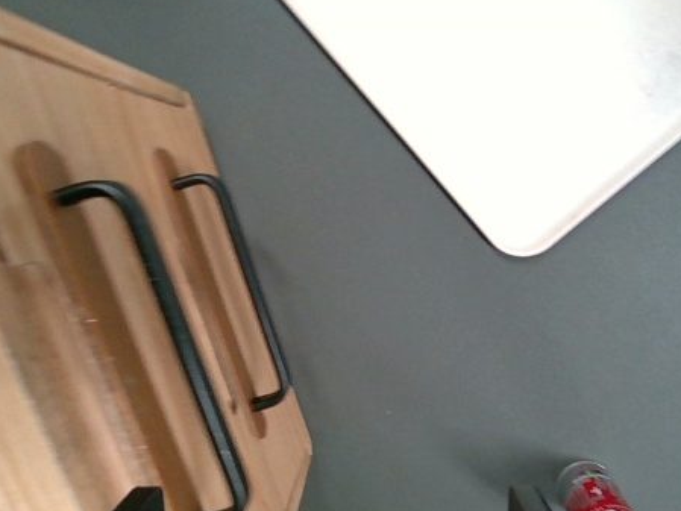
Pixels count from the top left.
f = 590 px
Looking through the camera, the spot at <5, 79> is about 23.9 centimetres away.
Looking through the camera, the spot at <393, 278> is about 52.4 centimetres away.
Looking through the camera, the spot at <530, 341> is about 52.3 centimetres away.
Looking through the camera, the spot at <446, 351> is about 53.1 centimetres away.
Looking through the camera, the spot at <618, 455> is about 53.4 centimetres away.
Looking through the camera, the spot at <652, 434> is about 52.8 centimetres away.
